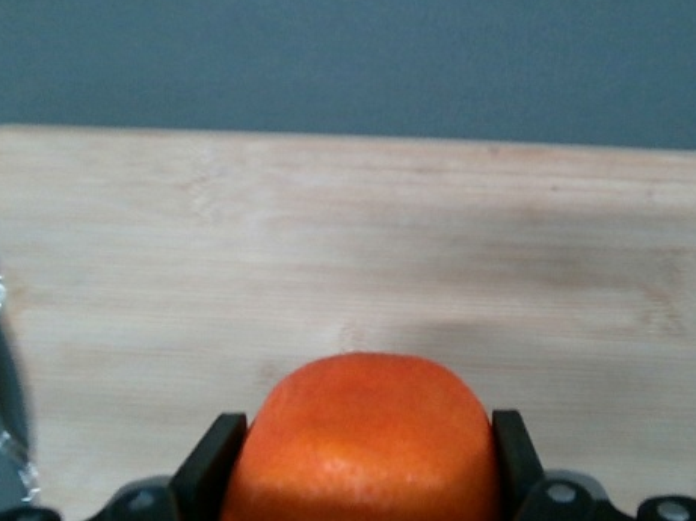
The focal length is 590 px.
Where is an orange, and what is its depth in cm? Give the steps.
Pixel: (364, 491)
Edges: (233, 474), (497, 474)
Size in pixels = 497 - 233 = 264 px
Physical size: about 6.0 cm
Distance from the camera = focal length * physical size / size in pixels = 590 * 6.0 / 264 = 13.4 cm
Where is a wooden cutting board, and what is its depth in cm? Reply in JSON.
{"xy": [619, 295], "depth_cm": 22.9}
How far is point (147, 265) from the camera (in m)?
0.236
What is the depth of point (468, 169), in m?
0.219
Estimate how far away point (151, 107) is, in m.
0.232
